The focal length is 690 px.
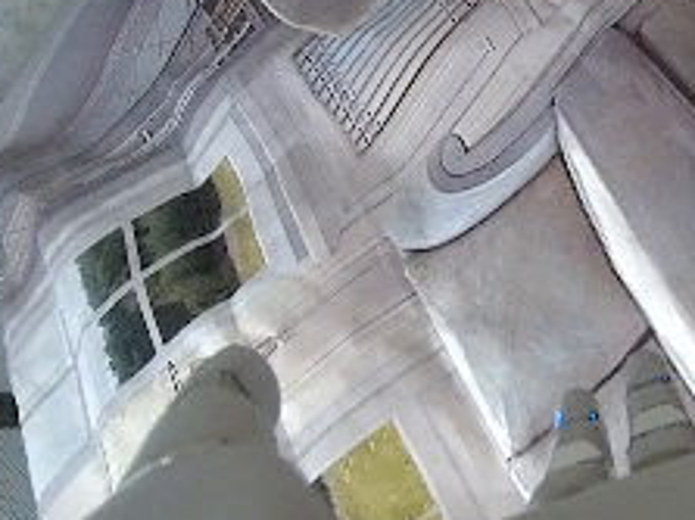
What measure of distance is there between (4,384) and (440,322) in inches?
53.69

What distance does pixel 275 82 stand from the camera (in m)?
0.77

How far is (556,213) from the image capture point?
526 mm

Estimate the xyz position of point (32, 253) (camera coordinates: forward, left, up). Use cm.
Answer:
(91.4, 33.5, 0.4)

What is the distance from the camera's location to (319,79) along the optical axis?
729 mm

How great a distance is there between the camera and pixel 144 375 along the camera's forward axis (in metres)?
0.72

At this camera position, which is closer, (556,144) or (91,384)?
(556,144)

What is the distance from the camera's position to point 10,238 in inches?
37.60

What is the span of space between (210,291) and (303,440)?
183mm

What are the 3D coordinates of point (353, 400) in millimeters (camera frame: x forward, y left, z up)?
(582, -10, -106)

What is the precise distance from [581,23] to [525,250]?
0.566 ft

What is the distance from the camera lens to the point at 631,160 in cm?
47.9

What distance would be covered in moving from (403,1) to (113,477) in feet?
1.60

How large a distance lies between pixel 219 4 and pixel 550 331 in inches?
21.60

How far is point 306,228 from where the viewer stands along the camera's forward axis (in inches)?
26.66

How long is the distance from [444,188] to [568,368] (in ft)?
0.63

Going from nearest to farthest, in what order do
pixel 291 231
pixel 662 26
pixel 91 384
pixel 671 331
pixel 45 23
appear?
pixel 671 331, pixel 662 26, pixel 291 231, pixel 91 384, pixel 45 23

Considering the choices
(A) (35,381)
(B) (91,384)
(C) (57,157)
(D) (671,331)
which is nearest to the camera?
(D) (671,331)

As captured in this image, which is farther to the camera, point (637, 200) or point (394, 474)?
point (394, 474)

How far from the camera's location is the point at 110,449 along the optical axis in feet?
2.37

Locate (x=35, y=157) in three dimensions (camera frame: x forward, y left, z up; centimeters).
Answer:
(101.7, 36.8, 11.6)

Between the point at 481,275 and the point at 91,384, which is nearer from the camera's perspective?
the point at 481,275

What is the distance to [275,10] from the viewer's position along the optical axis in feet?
2.60
